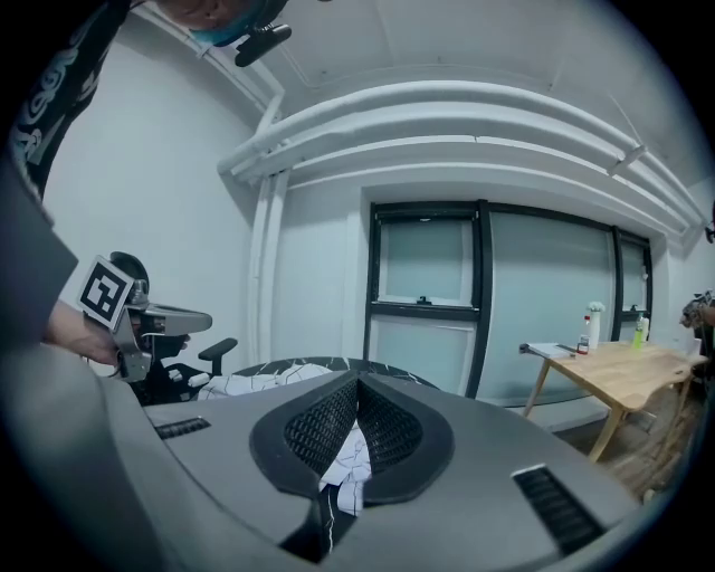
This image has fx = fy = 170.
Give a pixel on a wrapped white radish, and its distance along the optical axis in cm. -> not in this picture
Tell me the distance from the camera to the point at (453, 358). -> 118.1 centimeters
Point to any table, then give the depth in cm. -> (278, 365), 62.0 centimeters
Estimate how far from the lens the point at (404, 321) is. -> 131.3 centimeters
